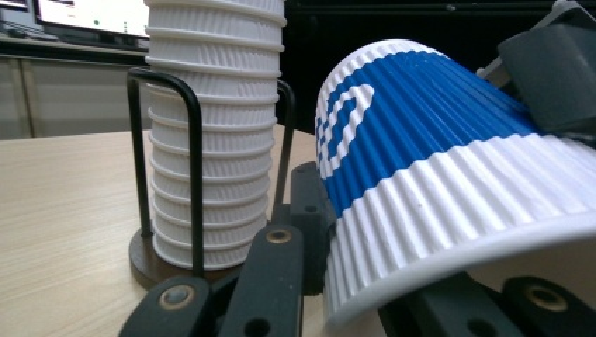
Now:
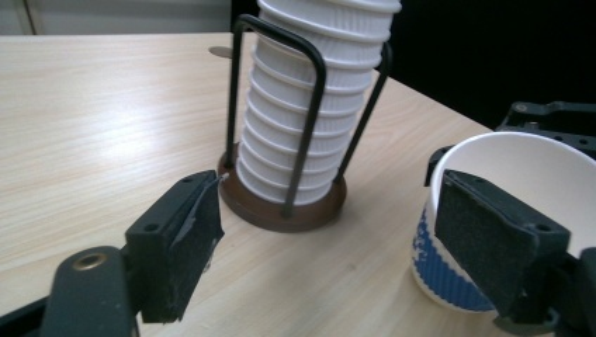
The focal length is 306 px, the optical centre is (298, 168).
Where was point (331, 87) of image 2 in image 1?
[215, 125]
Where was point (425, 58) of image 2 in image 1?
hidden
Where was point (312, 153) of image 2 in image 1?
[215, 202]
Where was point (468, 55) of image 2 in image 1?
hidden
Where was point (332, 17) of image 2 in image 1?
[200, 54]
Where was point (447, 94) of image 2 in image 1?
hidden
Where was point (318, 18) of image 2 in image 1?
[188, 58]
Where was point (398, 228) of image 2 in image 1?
hidden
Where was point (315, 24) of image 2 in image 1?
[184, 62]
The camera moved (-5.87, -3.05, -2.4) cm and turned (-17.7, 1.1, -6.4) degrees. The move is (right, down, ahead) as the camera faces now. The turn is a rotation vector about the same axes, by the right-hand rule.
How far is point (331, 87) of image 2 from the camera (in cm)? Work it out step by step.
Same point in image 1: (215, 125)
Lens distortion: small
With the camera's turn undone = (215, 125) rotated by (17.7, -1.1, 6.4) degrees = (211, 9)
Parallax in x = 211 - 331 = -120 px
Pixels from centre = 211 - 298 = -87 px
Depth = (focal length * move right - pixels from centre * move ahead) / parallax = (306 * (-5.87) - (-87) * (-2.4)) / (-120) = (-1796.22 - 208.8) / (-120) = -2005.02 / (-120) = 16.7 cm
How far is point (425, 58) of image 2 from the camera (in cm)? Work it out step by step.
Same point in image 1: hidden, so can't triangulate
Depth by eye ≈ 70.3 cm
